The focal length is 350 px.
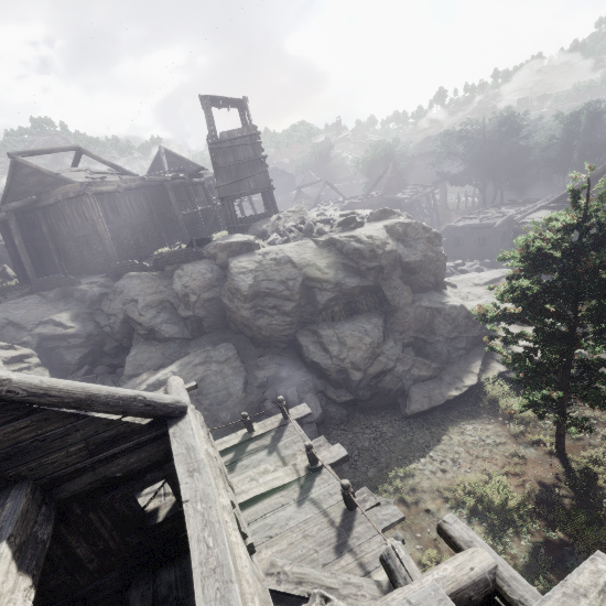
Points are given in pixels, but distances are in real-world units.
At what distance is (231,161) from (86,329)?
1381 cm

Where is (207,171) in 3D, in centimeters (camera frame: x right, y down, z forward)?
(-923, -1274, 3474)

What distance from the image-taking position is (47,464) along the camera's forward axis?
18.1 feet

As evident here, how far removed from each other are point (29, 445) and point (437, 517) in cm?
968

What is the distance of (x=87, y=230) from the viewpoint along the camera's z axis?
77.7 feet

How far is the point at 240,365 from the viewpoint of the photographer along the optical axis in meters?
15.7

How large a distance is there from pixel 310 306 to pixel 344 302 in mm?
1556

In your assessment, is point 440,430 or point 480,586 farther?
point 440,430

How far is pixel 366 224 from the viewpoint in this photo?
18436 millimetres

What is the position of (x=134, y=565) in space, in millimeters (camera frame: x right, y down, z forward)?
(-3332, 5221, 6870)

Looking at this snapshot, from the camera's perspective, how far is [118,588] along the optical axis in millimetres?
6927

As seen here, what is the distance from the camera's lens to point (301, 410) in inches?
424

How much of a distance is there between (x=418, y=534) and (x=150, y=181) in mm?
27495

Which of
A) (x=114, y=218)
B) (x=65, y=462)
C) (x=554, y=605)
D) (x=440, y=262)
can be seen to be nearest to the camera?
(x=554, y=605)

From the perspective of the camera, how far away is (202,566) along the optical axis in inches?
138

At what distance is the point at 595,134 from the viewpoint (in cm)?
3463

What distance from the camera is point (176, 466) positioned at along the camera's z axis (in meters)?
5.06

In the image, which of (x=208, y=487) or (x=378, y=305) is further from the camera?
(x=378, y=305)

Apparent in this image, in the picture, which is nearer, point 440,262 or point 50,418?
point 50,418

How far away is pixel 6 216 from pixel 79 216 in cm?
427

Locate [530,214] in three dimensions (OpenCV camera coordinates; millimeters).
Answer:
(14817, -5751, 22986)

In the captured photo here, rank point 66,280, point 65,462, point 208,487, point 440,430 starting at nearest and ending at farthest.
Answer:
point 208,487, point 65,462, point 440,430, point 66,280

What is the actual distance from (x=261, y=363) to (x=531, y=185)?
50704 mm
